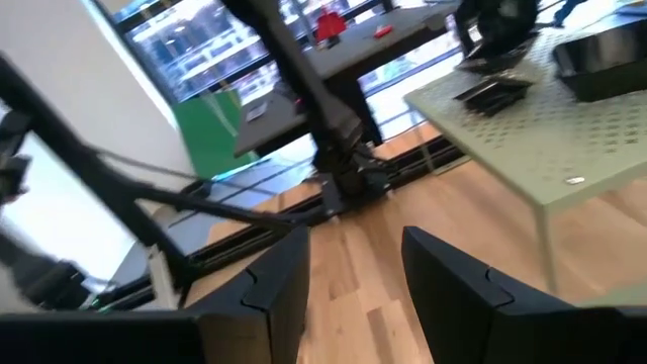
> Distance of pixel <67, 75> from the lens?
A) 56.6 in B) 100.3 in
B
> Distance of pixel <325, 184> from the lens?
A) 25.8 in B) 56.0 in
A
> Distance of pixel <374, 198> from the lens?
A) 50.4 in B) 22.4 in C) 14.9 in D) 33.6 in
B
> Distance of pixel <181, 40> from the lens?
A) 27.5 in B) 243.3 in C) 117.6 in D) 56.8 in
C
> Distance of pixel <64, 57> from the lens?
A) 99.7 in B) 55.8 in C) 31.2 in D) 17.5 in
A
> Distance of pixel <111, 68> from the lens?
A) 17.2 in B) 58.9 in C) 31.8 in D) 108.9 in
D
